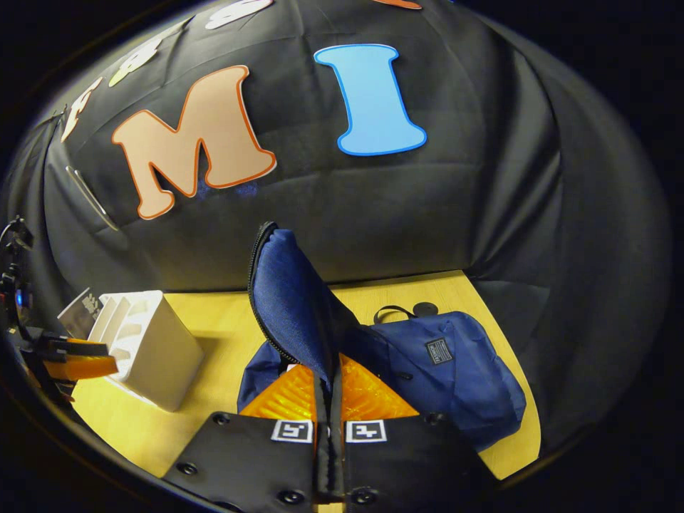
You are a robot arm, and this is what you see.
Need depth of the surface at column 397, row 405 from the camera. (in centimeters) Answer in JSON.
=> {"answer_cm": 8.1}
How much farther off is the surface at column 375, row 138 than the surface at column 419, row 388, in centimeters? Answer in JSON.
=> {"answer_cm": 8.1}
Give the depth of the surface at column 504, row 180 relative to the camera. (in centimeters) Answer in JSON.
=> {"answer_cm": 34.3}
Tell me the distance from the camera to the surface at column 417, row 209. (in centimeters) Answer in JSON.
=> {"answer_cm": 39.6}
